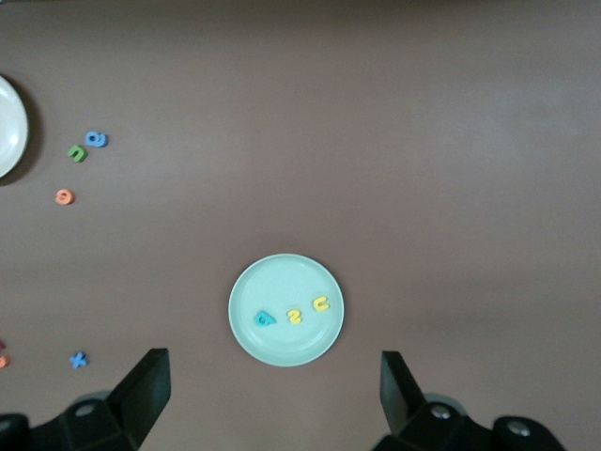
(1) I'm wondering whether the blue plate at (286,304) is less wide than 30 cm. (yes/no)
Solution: yes
